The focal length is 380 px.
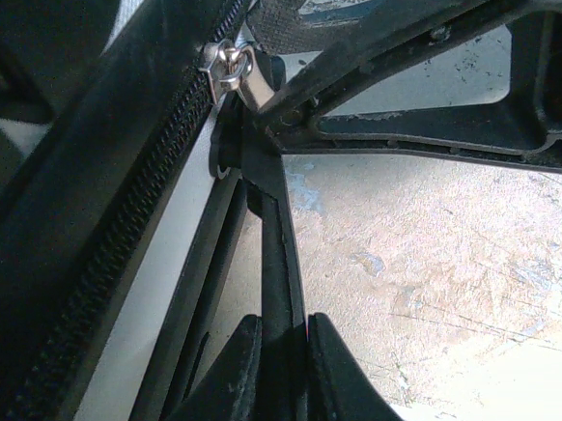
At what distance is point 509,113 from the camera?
95 millimetres

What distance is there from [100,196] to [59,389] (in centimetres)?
3.3

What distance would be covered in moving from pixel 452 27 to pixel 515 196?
135 millimetres

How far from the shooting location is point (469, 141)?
0.095 m

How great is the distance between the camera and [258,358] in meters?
0.075

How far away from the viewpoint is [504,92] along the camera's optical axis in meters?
0.209

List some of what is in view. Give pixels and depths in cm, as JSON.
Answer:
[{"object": "thin black strip", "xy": [272, 234], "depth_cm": 9.7}]

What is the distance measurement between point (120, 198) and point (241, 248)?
0.104 m

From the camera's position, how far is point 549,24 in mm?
75

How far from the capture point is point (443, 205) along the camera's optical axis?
0.587 feet

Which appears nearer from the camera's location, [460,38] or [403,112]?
[460,38]

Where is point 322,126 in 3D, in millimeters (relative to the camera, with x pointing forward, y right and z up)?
(103, 11, 23)

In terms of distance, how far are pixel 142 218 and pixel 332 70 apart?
5.3 cm

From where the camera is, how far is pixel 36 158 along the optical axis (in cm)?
5.4

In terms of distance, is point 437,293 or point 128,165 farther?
point 437,293

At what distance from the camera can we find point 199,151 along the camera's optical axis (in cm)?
10.1

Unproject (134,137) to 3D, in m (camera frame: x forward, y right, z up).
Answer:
(0.073, -0.029, 0.014)

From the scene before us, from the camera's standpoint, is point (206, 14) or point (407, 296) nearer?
point (206, 14)
